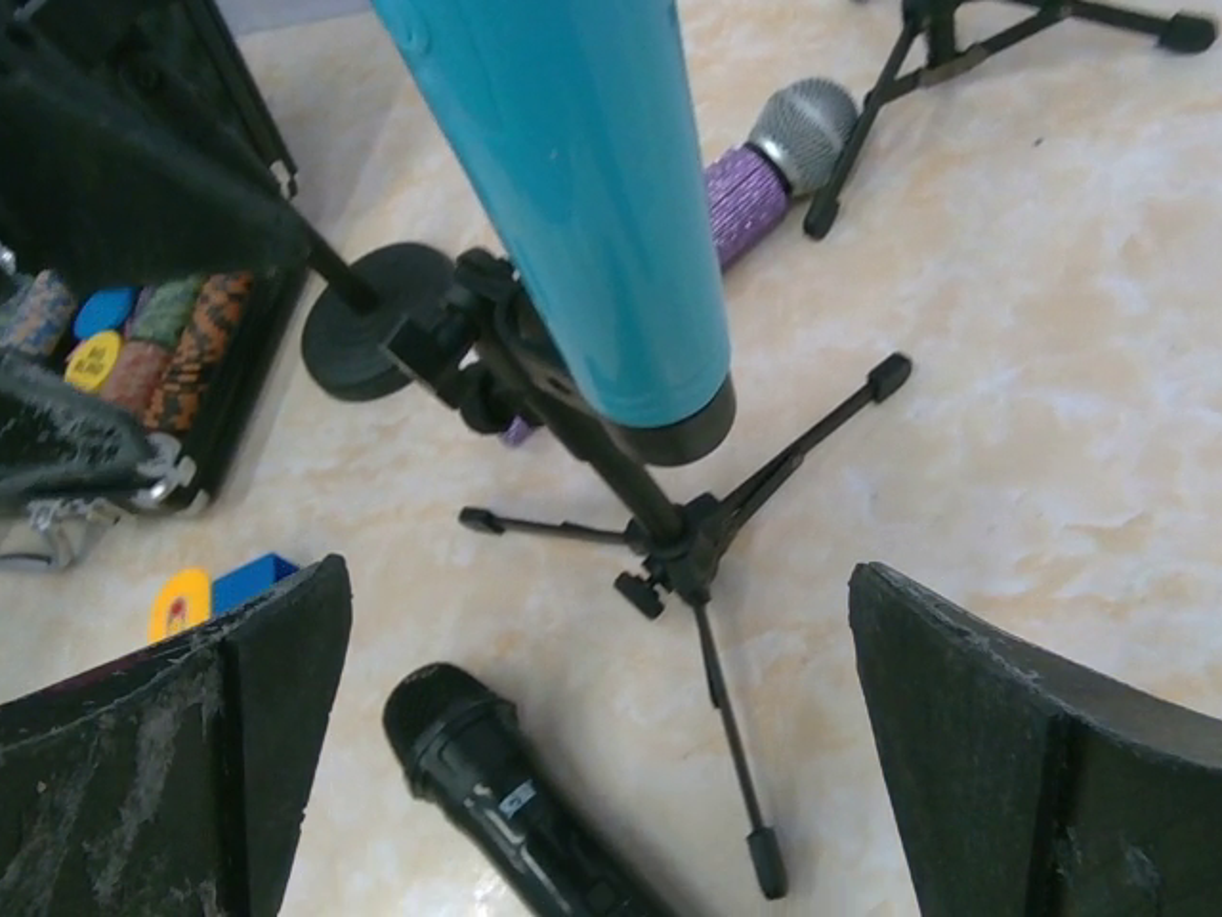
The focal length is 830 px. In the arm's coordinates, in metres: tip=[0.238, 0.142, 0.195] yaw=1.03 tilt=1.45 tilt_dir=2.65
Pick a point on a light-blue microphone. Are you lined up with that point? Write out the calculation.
Light-blue microphone: pixel (550, 77)
Spot straight below the gripper: (798, 785)
Gap right in the image ≈ 0.026 m, ignoring height (the point only appears left of the landing spot because of the viewpoint)
Gap up in the image ≈ 0.025 m
Image right, in the arm's axes = (cos(yaw), sin(yaw)) = (cos(1.03), sin(1.03)) = (0.515, 0.857)
Image up, in the arm's axes = (-sin(yaw), cos(yaw)) = (-0.857, 0.515)
Move = gap right × image right + gap up × image up = 0.026 × (0.515, 0.857) + 0.025 × (-0.857, 0.515) = (-0.008, 0.035) m
Goal = tip + move = (0.238, 0.142) + (-0.008, 0.035) = (0.230, 0.177) m
Distance to move = √((-0.008)² + 0.035²) = 0.036 m
Lined up (within 0.02 m)? 0.036 ≥ 0.02, so no
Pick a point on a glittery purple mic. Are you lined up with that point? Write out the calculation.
Glittery purple mic: pixel (747, 190)
Spot straight below the gripper: (798, 785)
Gap right in the image ≈ 0.016 m, ignoring height (the point only appears left of the landing spot because of the viewpoint)
Gap up in the image ≈ 0.259 m
Image right, in the arm's axes = (cos(yaw), sin(yaw)) = (cos(1.03), sin(1.03)) = (0.515, 0.857)
Image up, in the arm's axes = (-sin(yaw), cos(yaw)) = (-0.857, 0.515)
Move = gap right × image right + gap up × image up = 0.016 × (0.515, 0.857) + 0.259 × (-0.857, 0.515) = (-0.214, 0.147) m
Goal = tip + move = (0.238, 0.142) + (-0.214, 0.147) = (0.024, 0.289) m
Distance to move = √((-0.214)² + 0.147²) = 0.260 m
Lined up (within 0.02 m)? 0.260 ≥ 0.02, so no
